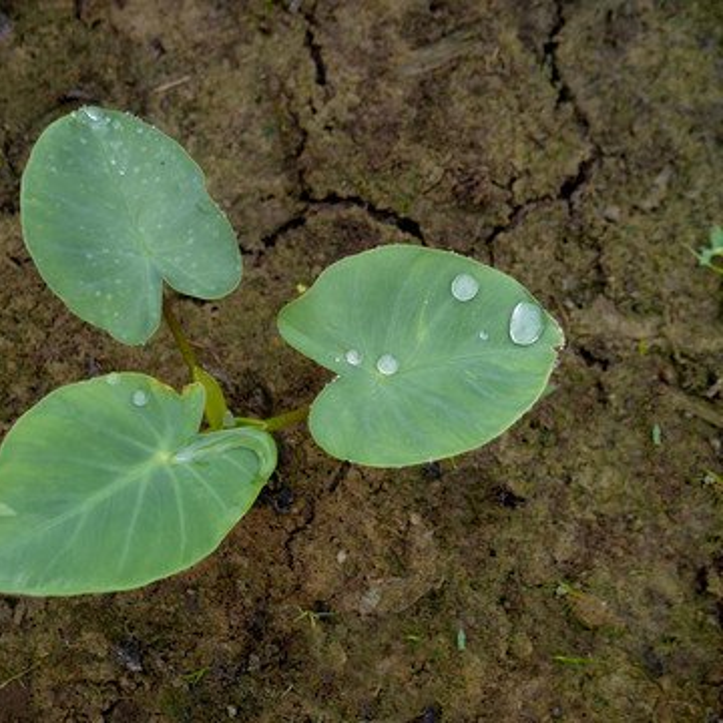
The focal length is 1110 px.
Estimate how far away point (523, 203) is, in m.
0.352
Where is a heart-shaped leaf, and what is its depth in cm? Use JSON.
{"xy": [109, 491], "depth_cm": 27.9}
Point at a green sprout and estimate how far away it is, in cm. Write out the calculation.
Location: (189, 444)
Edges: (9, 432), (539, 306)
Span in pixels = √((539 − 9)² + (432 − 306)²) = 545 px
Actual span ≈ 14.0 cm
Distance from the camera = focal length × actual span / span in pixels = 1110 × 14.0 / 545 = 28.5 cm
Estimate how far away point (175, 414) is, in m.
0.288
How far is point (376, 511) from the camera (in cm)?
34.3
